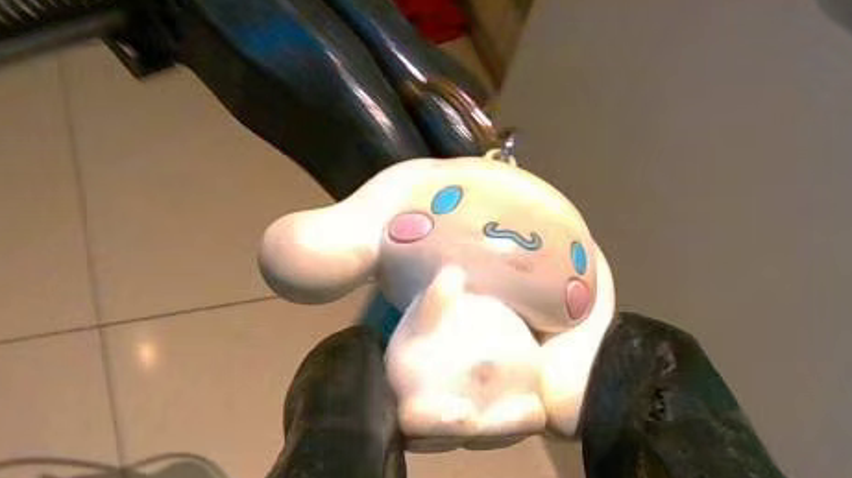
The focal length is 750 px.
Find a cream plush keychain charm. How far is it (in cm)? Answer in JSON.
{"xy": [492, 266], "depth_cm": 9.1}
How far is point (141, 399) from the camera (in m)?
0.905
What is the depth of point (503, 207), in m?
0.094
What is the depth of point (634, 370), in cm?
8.2
